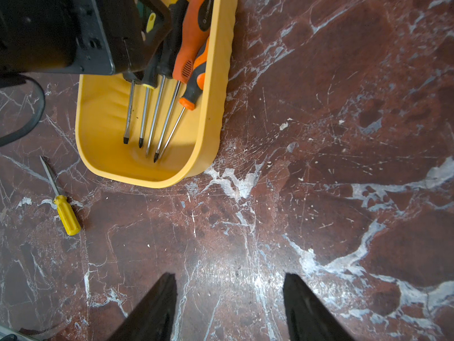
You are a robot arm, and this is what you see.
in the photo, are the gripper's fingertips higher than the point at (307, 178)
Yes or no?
No.
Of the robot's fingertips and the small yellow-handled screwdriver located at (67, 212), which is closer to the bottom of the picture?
The robot's fingertips are closer to the bottom edge than the small yellow-handled screwdriver located at (67, 212).
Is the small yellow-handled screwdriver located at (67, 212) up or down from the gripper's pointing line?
In gripper coordinates, pointing straight at the small yellow-handled screwdriver located at (67, 212) requires the gripper to move down.
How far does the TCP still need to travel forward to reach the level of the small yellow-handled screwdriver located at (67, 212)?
The axial distance from the jaws to the small yellow-handled screwdriver located at (67, 212) is 0.179 m.
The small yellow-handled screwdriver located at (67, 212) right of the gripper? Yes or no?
No
